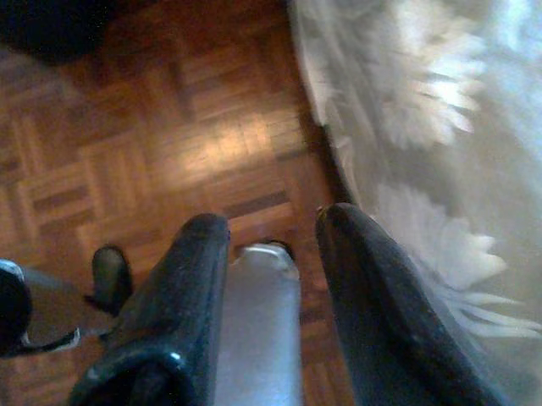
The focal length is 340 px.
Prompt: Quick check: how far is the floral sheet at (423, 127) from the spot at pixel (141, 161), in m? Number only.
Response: 0.549

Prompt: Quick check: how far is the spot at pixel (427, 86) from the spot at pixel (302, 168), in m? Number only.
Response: 0.409

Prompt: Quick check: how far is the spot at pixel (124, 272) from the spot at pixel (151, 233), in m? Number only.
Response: 0.091

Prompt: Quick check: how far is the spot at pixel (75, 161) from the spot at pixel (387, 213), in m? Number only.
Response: 0.607

